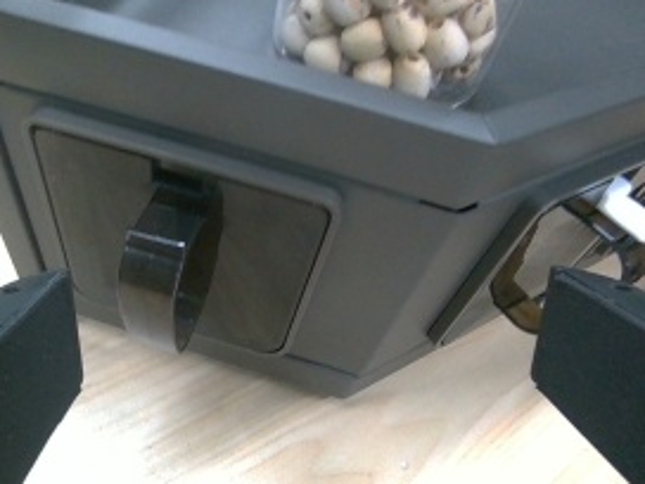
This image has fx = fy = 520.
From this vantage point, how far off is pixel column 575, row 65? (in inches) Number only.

7.5

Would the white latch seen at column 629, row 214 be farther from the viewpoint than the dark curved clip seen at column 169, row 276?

yes

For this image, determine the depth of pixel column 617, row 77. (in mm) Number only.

138

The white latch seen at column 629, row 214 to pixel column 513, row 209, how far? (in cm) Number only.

4.4

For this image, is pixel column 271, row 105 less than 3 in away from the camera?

no

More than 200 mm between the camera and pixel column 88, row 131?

no

